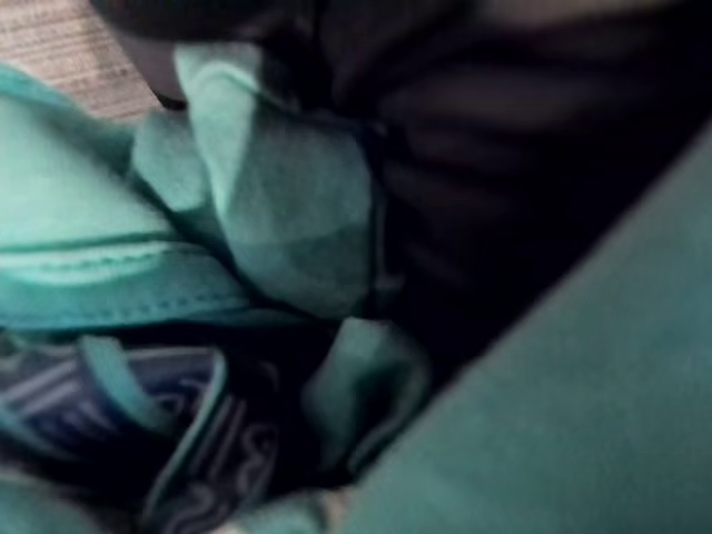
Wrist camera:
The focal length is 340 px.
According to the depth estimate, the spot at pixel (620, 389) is 7.1 centimetres from the camera.
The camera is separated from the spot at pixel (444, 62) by 10.6 centimetres.
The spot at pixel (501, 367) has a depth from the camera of 8.5 centimetres.
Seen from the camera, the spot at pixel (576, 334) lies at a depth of 7.8 centimetres.
